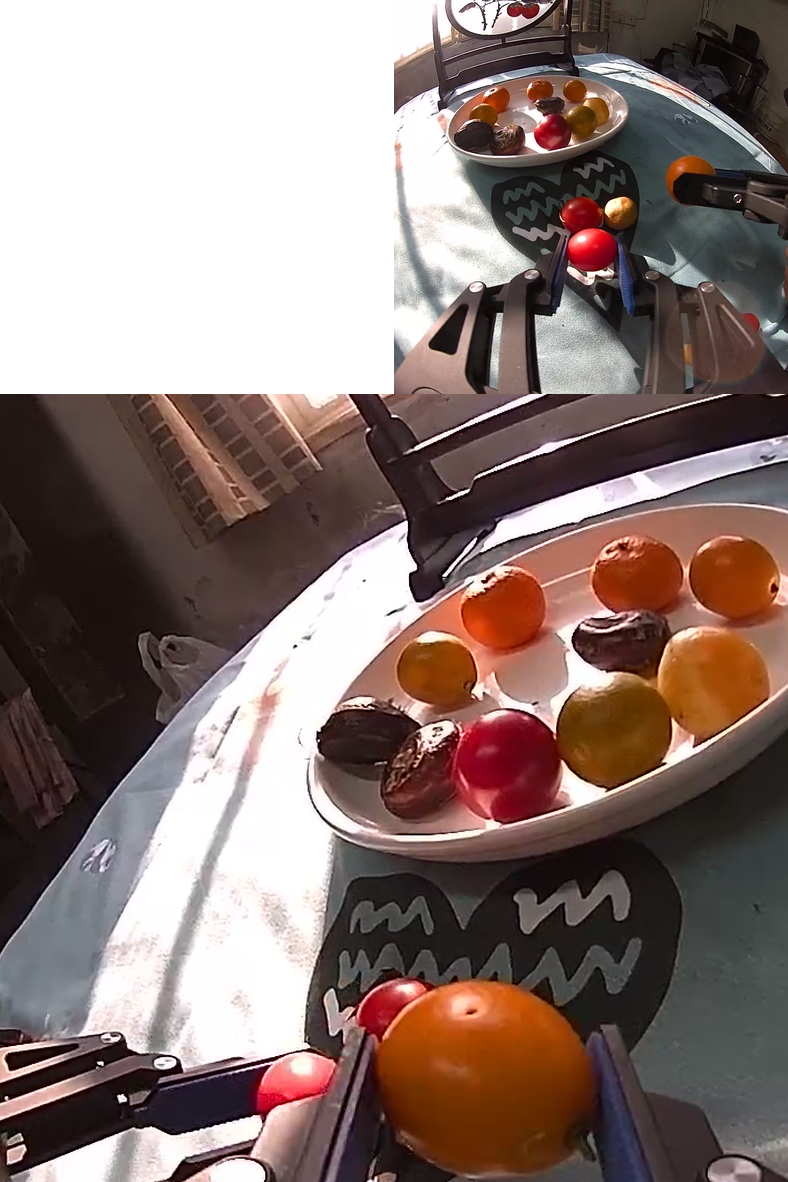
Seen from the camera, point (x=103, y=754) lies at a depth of 1950 mm.
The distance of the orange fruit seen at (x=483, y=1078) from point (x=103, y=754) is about 2060 mm.
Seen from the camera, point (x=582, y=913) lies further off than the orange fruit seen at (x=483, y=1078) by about 100 mm.
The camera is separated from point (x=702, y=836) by 200 mm.
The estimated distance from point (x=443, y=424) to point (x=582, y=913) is 1156 mm.
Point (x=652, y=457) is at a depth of 453 mm.
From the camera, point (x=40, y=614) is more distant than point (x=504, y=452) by 562 mm.
